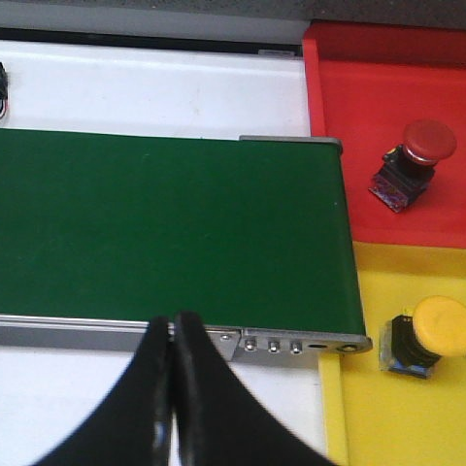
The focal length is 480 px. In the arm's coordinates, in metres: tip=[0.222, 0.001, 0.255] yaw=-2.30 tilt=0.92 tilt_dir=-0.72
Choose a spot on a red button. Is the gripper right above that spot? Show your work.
Red button: pixel (429, 141)
Where the gripper would land: (188, 464)
Error right in the image ≈ 0.184 m
Error up in the image ≈ 0.203 m
Image right, in the arm's axes = (cos(yaw), sin(yaw)) = (cos(-2.30), sin(-2.30)) = (-0.666, -0.746)
Image up, in the arm's axes = (-sin(yaw), cos(yaw)) = (0.746, -0.666)
Move = error right · image right + error up · image up = 0.184 · (-0.666, -0.746) + 0.203 · (0.746, -0.666) = (0.029, -0.272) m
Goal = tip + move = (0.222, 0.001) + (0.029, -0.272) = (0.251, -0.271) m
Distance to move = √(0.029² + (-0.272)²) = 0.274 m
Lined up (within 0.02 m)? 0.274 ≥ 0.02, so no
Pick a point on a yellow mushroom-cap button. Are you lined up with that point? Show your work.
Yellow mushroom-cap button: pixel (447, 330)
Where the gripper would land: (188, 464)
Error right in the image ≈ 0.155 m
Error up in the image ≈ 0.062 m
Image right, in the arm's axes = (cos(yaw), sin(yaw)) = (cos(-2.30), sin(-2.30)) = (-0.666, -0.746)
Image up, in the arm's axes = (-sin(yaw), cos(yaw)) = (0.746, -0.666)
Move = error right · image right + error up · image up = 0.155 · (-0.666, -0.746) + 0.062 · (0.746, -0.666) = (-0.057, -0.157) m
Goal = tip + move = (0.222, 0.001) + (-0.057, -0.157) = (0.165, -0.156) m
Distance to move = √((-0.057)² + (-0.157)²) = 0.167 m
Lined up (within 0.02 m)? 0.167 ≥ 0.02, so no
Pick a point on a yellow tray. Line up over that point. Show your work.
Yellow tray: pixel (385, 417)
Where the gripper would land: (188, 464)
Error right in the image ≈ 0.136 m
Error up in the image ≈ 0.028 m
Image right, in the arm's axes = (cos(yaw), sin(yaw)) = (cos(-2.30), sin(-2.30)) = (-0.666, -0.746)
Image up, in the arm's axes = (-sin(yaw), cos(yaw)) = (0.746, -0.666)
Move = error right · image right + error up · image up = 0.136 · (-0.666, -0.746) + 0.028 · (0.746, -0.666) = (-0.070, -0.120) m
Goal = tip + move = (0.222, 0.001) + (-0.070, -0.120) = (0.152, -0.119) m
Distance to move = √((-0.070)² + (-0.120)²) = 0.139 m
Already lined up (within 0.02 m)? 0.139 ≥ 0.02, so no
